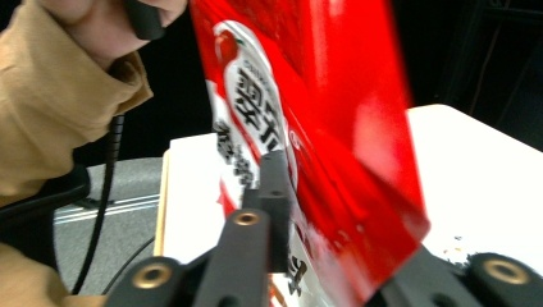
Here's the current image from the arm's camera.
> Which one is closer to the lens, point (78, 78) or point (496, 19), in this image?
Point (78, 78)
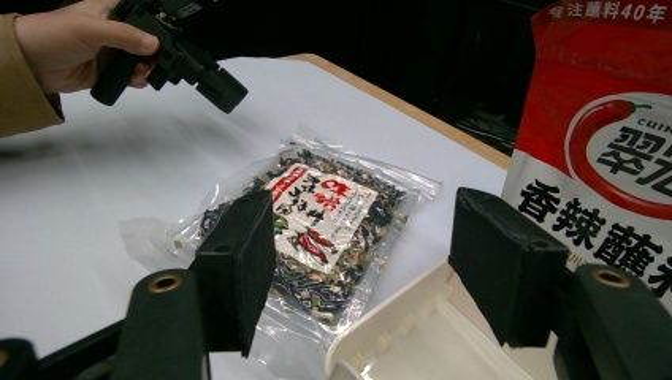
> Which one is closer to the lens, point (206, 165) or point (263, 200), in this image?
Point (263, 200)
